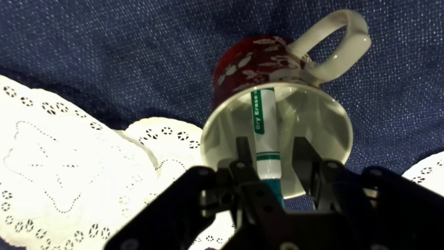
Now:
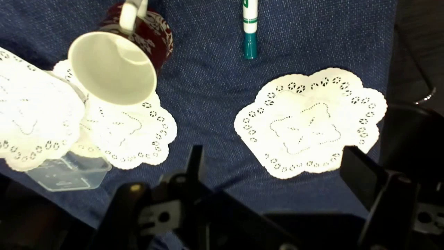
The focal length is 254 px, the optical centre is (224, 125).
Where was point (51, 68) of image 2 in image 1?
[123, 127]
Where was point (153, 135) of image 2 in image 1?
hidden
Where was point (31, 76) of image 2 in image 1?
[89, 137]
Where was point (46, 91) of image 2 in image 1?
[106, 156]
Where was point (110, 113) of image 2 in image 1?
hidden
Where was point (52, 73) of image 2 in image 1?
[123, 133]
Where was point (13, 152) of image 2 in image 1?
[39, 238]
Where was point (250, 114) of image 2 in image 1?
hidden
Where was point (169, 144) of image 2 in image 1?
hidden
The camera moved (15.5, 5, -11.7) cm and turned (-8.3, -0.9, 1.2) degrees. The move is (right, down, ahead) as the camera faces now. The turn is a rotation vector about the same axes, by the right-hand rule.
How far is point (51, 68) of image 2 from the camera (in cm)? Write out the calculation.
Same point in image 1: (123, 127)
Lens distortion: small
With the camera's turn undone = (123, 127) rotated by (8.3, 0.9, -1.2) degrees = (126, 92)
Parallax in x = 126 - 51 = 75 px
Pixels from centre = 126 - 224 = -98 px
Depth = (focal length · move right - pixels from centre · move ahead) / parallax = (254 · 15.5 - (-98) · (-11.7)) / 75 = (3937 - 1146.6) / 75 = 2790.4 / 75 = 37.2 cm
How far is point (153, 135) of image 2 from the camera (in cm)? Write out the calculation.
Same point in image 1: hidden, so can't triangulate
Depth by eye ≈ 46.7 cm
